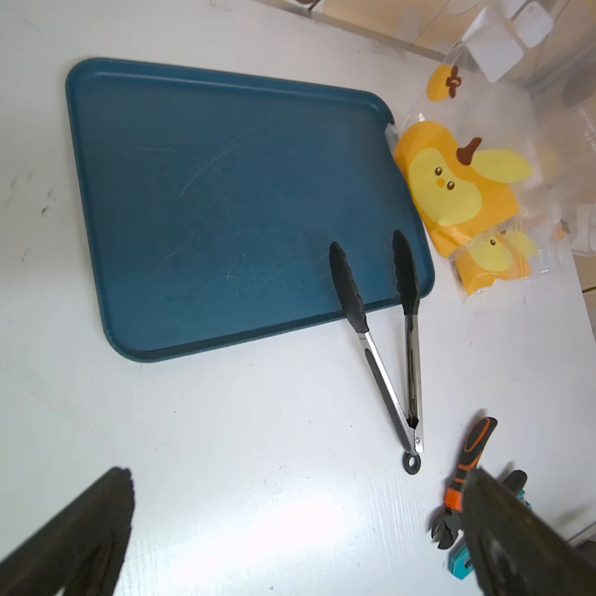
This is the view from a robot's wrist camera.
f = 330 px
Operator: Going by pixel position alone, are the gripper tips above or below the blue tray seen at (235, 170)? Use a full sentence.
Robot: In the photo, the gripper tips are below the blue tray seen at (235, 170).
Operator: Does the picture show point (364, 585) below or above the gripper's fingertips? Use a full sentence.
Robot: In the picture, point (364, 585) is below the gripper's fingertips.
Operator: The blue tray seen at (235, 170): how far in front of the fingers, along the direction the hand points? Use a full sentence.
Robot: In the pointing direction, the distance still to close between the jaws and the blue tray seen at (235, 170) is 306 millimetres.
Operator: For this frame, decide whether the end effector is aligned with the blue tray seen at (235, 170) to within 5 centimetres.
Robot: no
